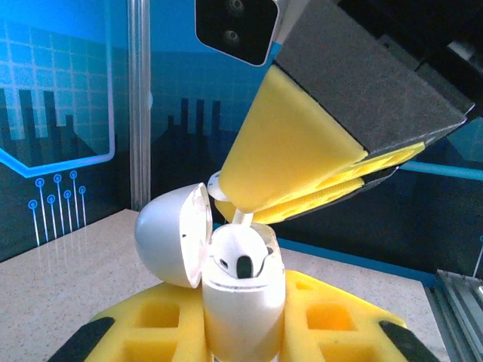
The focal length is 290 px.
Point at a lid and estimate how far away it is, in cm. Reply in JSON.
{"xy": [173, 230], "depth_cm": 6.4}
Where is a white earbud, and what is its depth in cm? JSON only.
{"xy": [240, 252], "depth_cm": 6.8}
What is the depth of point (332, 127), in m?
0.074
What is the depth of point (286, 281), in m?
0.078
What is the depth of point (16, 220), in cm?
53.0
